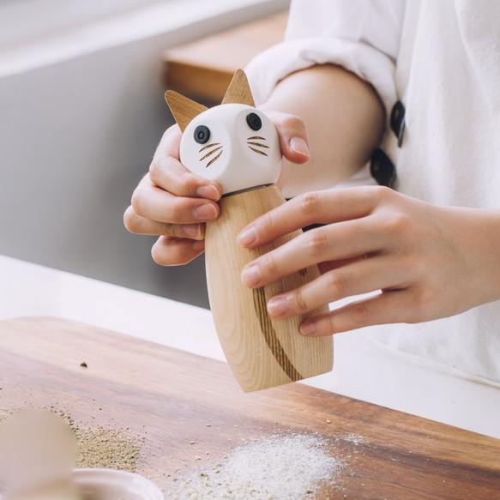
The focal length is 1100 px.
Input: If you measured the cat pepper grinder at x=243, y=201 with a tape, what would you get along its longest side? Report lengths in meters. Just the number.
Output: 0.172
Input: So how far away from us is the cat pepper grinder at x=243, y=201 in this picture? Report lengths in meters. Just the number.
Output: 0.610
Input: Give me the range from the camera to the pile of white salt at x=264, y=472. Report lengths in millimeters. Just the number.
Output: 631
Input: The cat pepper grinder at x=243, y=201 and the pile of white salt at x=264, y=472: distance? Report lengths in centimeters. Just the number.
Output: 15.6
